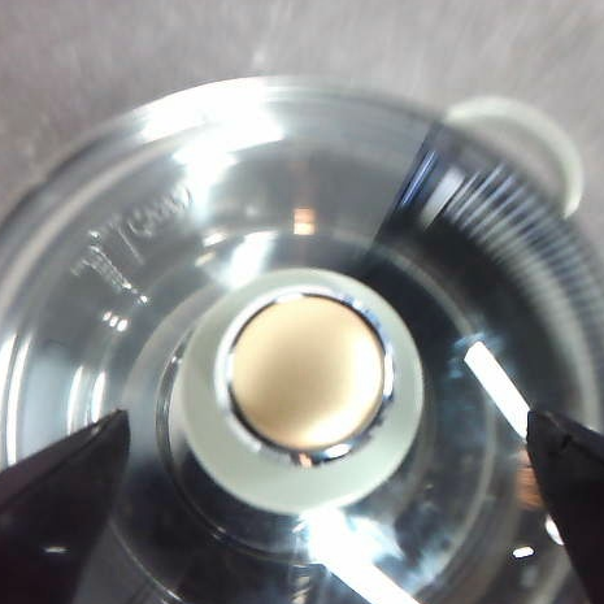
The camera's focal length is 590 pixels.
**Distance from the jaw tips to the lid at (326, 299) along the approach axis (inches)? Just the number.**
1.5

